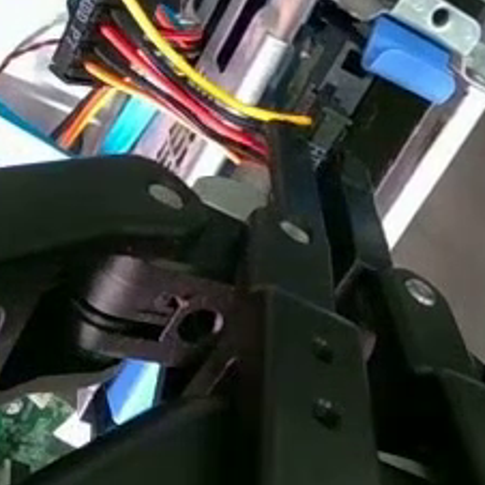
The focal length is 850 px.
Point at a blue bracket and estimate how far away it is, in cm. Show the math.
Pixel: (406, 63)
Opposite edges: (365, 37), (460, 83)
Apparent size = √((460 − 365)² + (83 − 37)²) = 106 px
True size ≈ 1.9 cm
Distance = focal length × true size ÷ apparent size = 850 × 1.9 ÷ 106 = 15.2 cm
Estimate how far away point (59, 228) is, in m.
0.095
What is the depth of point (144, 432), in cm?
8.3
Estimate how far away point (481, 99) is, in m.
0.163
